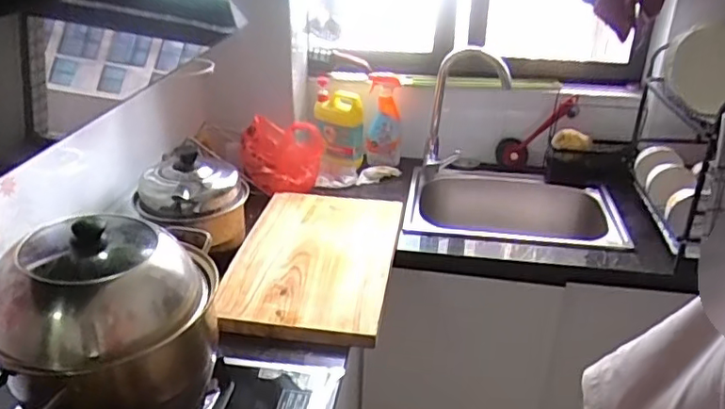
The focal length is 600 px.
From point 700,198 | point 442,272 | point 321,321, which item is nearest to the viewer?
point 321,321

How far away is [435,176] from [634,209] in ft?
1.72

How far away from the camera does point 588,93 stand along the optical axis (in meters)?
1.65

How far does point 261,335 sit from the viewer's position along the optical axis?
1095 millimetres

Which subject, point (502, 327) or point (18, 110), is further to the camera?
point (18, 110)

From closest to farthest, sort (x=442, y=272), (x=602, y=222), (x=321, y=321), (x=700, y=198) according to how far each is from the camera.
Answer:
(x=321, y=321) < (x=700, y=198) < (x=442, y=272) < (x=602, y=222)

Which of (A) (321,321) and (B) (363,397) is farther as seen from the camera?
(B) (363,397)

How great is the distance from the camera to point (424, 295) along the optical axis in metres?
1.47

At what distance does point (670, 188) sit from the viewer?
1.44 meters

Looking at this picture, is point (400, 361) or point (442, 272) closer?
point (442, 272)

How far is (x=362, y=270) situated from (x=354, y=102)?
21.30 inches

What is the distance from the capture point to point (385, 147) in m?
1.72

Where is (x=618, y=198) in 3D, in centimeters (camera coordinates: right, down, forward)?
(69.2, -1.7, 163.2)

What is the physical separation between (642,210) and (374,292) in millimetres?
759

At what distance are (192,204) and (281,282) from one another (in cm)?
23.2

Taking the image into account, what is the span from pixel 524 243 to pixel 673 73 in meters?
0.57

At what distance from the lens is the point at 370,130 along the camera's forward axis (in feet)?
5.42

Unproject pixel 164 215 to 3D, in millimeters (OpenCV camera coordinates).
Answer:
(-391, 21, 1190)

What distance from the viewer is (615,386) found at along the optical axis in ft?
1.33

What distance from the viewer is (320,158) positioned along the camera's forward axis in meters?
1.64

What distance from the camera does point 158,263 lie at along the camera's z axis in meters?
0.77

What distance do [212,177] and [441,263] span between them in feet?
1.79

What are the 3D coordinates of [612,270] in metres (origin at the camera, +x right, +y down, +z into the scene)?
(0.565, 0.150, 1.363)
